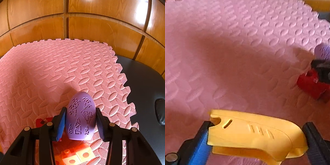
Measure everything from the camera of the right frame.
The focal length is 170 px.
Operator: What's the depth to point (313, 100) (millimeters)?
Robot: Approx. 197 mm.
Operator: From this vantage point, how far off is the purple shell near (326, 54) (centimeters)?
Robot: Approx. 22.2 cm.
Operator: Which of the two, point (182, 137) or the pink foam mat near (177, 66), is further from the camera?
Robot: The pink foam mat near (177, 66).
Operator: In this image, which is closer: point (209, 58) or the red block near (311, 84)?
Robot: The red block near (311, 84).
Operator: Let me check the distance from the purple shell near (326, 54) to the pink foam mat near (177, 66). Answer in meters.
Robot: Approx. 0.213 m.
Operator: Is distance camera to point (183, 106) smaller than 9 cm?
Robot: Nope.
